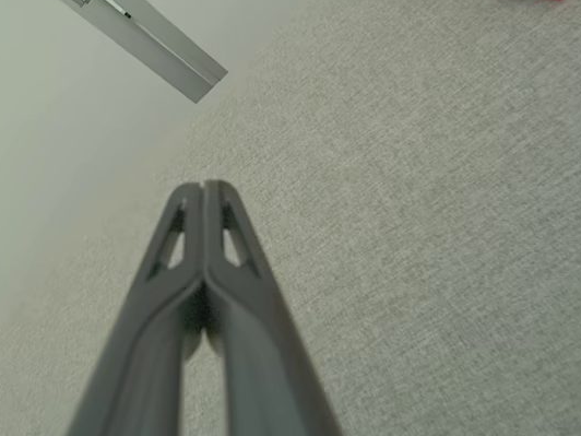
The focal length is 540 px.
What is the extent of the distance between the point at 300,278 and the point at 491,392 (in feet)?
0.319

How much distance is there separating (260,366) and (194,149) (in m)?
0.364

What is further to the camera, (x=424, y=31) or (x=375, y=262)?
(x=424, y=31)

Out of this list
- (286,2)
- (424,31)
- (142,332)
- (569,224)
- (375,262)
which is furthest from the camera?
(286,2)

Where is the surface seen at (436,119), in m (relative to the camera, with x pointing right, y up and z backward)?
(0.065, 0.045, -0.258)

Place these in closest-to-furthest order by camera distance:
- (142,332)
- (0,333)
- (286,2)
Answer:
(142,332)
(0,333)
(286,2)

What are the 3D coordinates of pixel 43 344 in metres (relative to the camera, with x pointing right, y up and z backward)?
(-0.201, -0.106, -0.426)

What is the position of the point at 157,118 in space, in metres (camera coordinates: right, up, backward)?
(-0.207, 0.156, -0.826)

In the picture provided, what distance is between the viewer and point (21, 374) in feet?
1.409

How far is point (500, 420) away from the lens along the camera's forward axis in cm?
18.8

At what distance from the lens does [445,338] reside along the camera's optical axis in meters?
0.209

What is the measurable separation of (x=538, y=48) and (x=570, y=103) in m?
0.035

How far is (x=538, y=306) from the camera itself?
7.68 inches

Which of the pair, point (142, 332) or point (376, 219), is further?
point (376, 219)

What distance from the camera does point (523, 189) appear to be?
0.707 ft

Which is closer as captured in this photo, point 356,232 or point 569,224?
point 569,224

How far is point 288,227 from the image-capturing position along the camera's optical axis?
28.8 centimetres

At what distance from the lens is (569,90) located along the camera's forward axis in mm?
222

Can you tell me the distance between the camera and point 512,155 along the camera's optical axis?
0.225 metres

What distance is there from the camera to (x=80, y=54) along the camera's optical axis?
2.418ft

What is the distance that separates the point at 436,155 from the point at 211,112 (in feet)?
0.794

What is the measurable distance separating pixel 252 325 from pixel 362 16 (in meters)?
0.315

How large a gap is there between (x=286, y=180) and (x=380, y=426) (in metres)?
0.141
